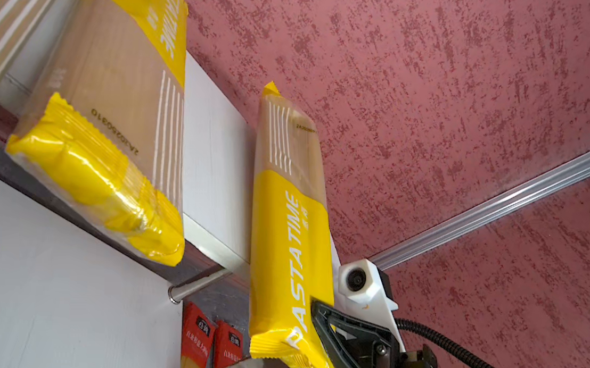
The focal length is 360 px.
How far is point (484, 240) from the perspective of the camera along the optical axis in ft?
3.062

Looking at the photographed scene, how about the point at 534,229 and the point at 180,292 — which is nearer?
the point at 180,292

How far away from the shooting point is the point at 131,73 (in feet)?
0.574

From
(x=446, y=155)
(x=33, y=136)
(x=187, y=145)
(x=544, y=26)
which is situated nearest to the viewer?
(x=33, y=136)

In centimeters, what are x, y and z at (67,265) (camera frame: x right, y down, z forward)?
(-29.6, 9.9, 42.0)

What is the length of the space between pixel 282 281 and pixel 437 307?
78.3 centimetres

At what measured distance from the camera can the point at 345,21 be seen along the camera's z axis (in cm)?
51.8

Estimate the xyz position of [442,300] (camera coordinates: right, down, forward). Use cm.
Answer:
(33.7, 26.2, 90.7)

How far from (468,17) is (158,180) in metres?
0.548

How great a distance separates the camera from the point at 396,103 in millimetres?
646

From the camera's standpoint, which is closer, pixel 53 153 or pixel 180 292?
pixel 53 153

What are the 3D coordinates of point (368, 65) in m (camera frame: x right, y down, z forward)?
(0.103, -0.165, 0.576)

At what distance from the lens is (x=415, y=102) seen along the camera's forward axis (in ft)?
2.144

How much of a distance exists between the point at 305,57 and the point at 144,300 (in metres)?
0.414

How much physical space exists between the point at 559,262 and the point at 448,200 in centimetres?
23.5

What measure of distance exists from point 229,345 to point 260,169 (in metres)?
0.534

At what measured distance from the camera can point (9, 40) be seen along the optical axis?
0.121m

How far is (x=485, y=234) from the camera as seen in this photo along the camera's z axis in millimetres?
941

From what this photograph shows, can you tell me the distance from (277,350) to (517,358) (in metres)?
0.761

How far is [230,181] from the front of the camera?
290 millimetres

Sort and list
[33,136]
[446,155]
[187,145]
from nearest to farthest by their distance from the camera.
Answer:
[33,136], [187,145], [446,155]

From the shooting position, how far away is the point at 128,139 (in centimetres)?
14.8

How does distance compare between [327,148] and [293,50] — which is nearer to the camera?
[293,50]
